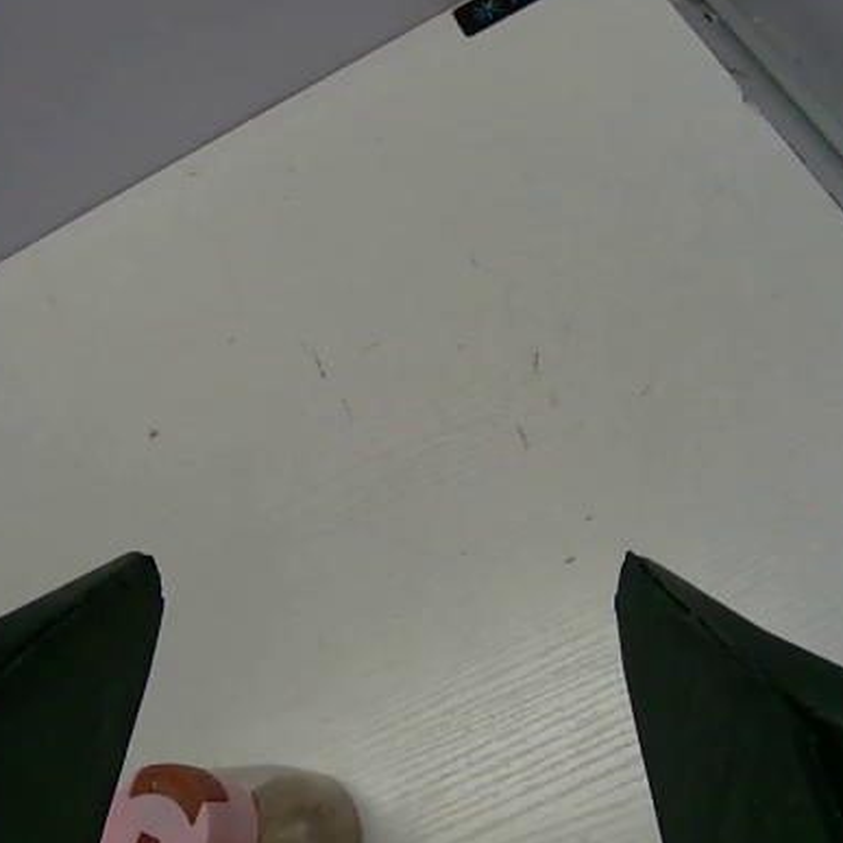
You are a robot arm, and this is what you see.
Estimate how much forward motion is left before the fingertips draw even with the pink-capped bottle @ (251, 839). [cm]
1.1 centimeters

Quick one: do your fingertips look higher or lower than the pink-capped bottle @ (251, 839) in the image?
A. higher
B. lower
A

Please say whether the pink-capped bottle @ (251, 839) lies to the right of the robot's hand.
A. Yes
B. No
B

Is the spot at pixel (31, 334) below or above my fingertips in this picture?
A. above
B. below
A

